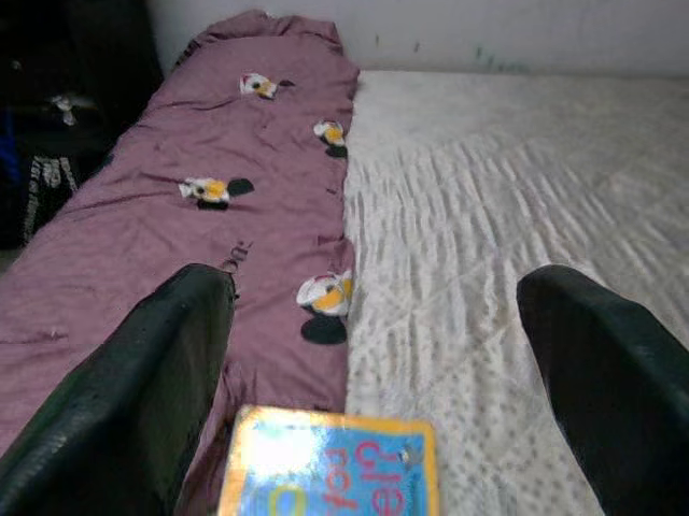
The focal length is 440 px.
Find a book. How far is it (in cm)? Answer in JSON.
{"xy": [297, 462], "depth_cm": 38.8}
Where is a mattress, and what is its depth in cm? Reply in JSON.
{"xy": [487, 177], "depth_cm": 82.5}
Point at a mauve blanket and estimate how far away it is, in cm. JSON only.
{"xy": [127, 230], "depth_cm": 68.4}
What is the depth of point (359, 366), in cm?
50.7
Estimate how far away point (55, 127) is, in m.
1.101
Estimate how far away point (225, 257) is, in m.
0.618
